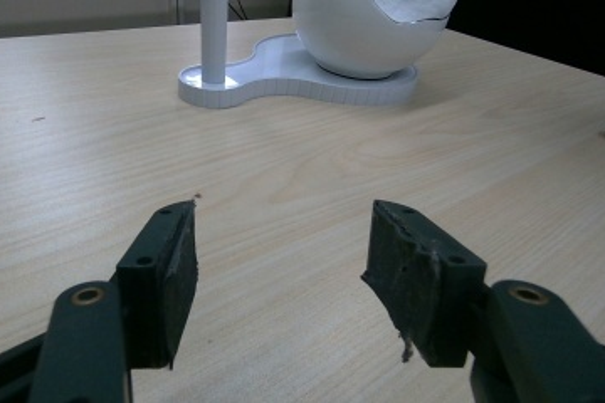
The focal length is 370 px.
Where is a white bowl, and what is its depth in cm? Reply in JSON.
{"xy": [363, 46], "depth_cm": 29.2}
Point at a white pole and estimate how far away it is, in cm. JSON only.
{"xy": [210, 19], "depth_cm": 26.8}
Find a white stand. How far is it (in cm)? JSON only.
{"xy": [281, 71], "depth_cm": 32.8}
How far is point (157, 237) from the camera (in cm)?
8.0
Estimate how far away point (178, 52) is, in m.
0.390
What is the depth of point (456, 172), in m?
0.249
